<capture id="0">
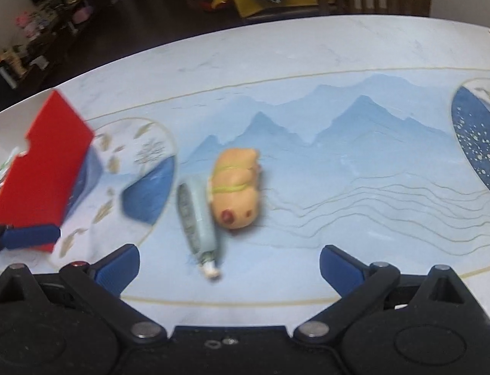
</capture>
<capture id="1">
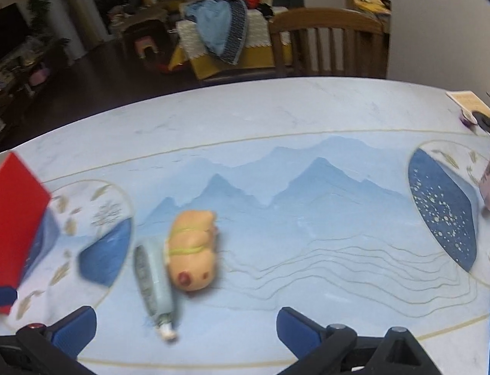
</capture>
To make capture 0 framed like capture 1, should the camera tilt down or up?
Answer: Up
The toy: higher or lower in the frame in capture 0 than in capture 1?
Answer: Higher
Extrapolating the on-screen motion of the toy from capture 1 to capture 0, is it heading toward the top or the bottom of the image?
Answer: The top
